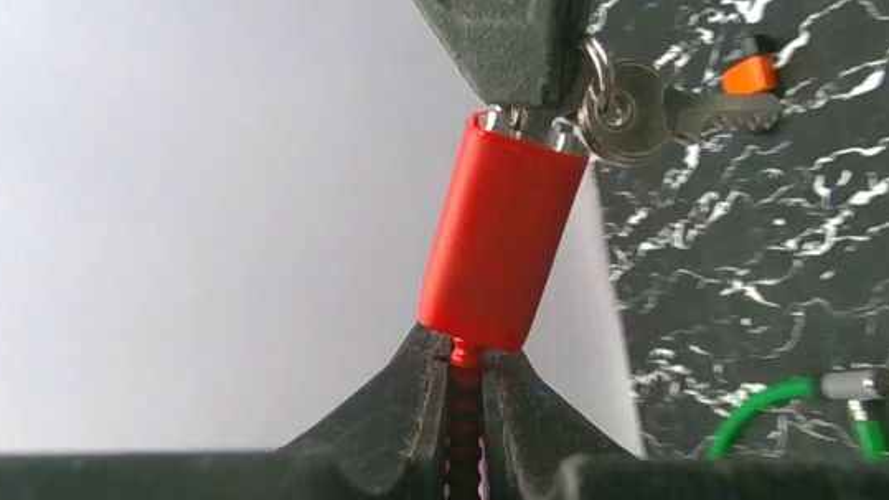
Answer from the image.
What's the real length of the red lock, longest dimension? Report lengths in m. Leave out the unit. 0.031
